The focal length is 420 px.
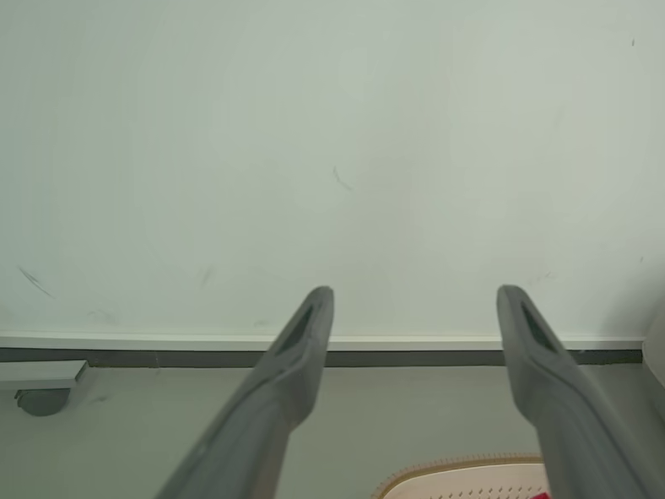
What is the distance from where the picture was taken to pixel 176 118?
56.5 cm

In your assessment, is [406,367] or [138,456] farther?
[406,367]

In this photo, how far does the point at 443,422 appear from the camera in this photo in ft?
2.16

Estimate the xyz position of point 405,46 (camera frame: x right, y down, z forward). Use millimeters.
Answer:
(91, -255, 518)

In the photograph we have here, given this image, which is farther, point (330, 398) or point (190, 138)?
point (330, 398)

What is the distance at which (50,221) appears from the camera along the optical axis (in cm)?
62.2

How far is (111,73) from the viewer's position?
541mm

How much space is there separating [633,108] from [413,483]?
1.944ft

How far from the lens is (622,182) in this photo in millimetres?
599

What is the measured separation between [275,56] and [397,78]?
152 mm

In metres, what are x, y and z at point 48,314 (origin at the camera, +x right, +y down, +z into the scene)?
(-0.419, 0.098, 0.688)

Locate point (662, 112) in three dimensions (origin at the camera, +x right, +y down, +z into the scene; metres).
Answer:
(0.490, -0.208, 0.544)

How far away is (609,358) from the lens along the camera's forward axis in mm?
742

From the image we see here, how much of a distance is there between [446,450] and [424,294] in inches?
9.84

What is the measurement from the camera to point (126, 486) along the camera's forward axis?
0.57m

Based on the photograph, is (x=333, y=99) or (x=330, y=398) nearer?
(x=333, y=99)

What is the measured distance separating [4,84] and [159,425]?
489 mm

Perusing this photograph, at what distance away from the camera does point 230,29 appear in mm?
517

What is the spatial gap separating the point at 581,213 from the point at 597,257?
0.10 m

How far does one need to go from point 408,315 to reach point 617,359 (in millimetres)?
444

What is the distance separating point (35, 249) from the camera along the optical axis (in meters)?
0.64
